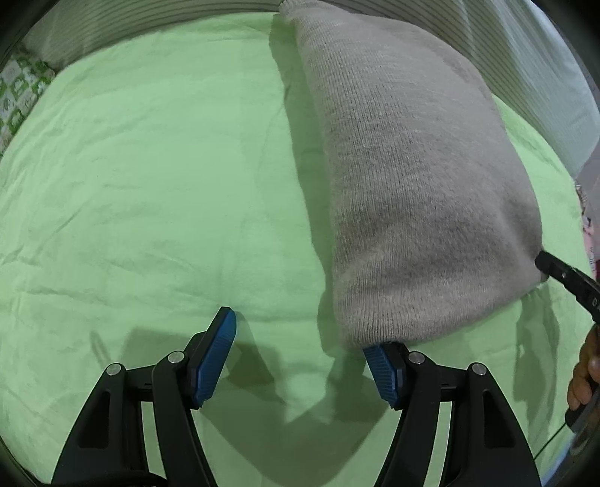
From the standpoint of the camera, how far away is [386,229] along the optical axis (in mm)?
84

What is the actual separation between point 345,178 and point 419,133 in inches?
1.54

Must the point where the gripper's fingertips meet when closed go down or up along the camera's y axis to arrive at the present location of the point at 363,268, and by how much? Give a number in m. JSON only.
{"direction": "up", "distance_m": 0.028}

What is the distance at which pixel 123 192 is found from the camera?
0.107m

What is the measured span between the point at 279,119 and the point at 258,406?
0.166m

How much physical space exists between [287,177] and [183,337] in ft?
0.328

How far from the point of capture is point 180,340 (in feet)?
0.306

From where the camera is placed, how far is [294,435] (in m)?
0.087

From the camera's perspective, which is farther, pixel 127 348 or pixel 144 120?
pixel 144 120

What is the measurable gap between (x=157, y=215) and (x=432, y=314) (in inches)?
5.55

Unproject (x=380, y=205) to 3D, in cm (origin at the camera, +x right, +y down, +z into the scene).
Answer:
(3.1, -1.7, 8.3)

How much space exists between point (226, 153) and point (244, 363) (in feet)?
0.376

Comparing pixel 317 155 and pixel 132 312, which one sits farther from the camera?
pixel 317 155

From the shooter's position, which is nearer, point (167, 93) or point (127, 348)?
point (127, 348)

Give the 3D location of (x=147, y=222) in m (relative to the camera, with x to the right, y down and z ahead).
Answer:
(-0.083, -0.015, 0.106)

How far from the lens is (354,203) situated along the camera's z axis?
90mm

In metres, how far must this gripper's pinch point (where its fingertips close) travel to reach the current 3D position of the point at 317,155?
0.093

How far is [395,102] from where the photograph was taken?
0.081 m

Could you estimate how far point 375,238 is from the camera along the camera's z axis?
0.287ft

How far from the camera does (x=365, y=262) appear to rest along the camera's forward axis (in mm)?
88

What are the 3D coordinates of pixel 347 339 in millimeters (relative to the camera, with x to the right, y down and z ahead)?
(21, 37, 90)

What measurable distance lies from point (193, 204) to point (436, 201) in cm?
11.4

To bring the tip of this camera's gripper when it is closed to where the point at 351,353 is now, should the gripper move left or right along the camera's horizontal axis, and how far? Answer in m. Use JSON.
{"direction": "right", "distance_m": 0.027}

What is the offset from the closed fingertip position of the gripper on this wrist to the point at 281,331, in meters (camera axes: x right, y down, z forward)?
(-0.007, 0.003, -0.028)

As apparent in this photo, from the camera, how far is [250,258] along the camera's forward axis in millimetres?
111
